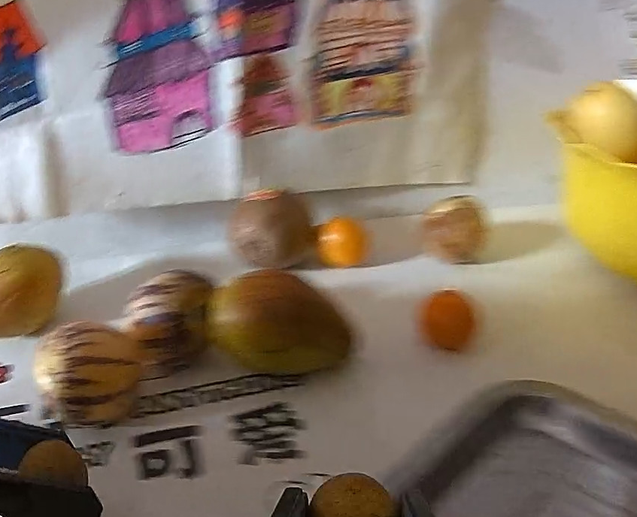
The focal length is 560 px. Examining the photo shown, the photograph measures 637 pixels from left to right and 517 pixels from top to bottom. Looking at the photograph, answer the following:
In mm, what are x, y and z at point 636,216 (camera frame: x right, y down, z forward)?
(202, -35, 321)

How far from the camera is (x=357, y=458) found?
0.763 ft

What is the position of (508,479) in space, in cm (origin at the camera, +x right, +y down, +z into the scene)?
(8.2, 9.3, 21.8)

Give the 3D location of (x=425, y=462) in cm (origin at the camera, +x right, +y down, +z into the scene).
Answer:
(4.4, 8.4, 22.0)

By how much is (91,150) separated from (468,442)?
0.298 meters

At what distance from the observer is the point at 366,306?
1.112 feet

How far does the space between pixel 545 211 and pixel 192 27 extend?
0.324m

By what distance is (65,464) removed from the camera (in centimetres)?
17.2

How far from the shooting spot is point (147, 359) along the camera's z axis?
0.889 feet

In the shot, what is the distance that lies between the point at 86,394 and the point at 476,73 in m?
0.356

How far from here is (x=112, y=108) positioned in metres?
0.353

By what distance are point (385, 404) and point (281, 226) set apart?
141 millimetres

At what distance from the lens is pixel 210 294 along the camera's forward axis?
28.4 centimetres

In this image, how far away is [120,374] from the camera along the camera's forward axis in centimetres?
23.6

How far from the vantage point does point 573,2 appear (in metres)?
0.401

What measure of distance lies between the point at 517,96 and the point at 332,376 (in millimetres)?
292

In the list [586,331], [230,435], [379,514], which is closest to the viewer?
[379,514]

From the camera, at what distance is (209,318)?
10.94 inches

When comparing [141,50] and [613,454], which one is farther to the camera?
[141,50]

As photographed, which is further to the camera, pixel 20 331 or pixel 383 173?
pixel 383 173

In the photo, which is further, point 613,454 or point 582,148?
point 582,148

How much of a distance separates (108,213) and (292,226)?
0.448 feet

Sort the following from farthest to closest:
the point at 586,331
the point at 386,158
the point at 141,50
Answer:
1. the point at 386,158
2. the point at 141,50
3. the point at 586,331
